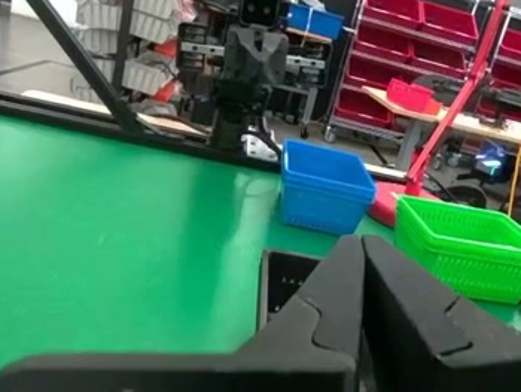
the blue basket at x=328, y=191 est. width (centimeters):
10.9
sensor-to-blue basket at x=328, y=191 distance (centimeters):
56.3
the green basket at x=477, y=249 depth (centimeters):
48.9
